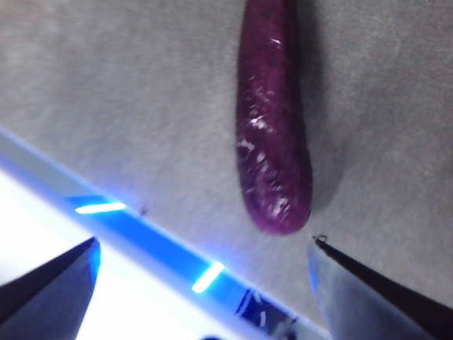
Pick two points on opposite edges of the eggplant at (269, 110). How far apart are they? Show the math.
True span ≈ 3.3 cm
Opposite edges: (237, 114), (300, 108)
Span in the image = √((300 − 237)² + (114 − 108)²) = 63 px
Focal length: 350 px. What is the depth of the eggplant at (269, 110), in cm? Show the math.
Depth = focal length × true span ÷ span in the image = 350 × 3.3 ÷ 63 = 18.3 cm
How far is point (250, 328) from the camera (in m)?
0.238
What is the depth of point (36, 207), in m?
0.295
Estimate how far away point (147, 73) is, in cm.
24.8
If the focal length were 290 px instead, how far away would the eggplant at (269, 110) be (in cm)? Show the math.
Depth = focal length × true span ÷ span in the image = 290 × 3.3 ÷ 63 = 15.2 cm
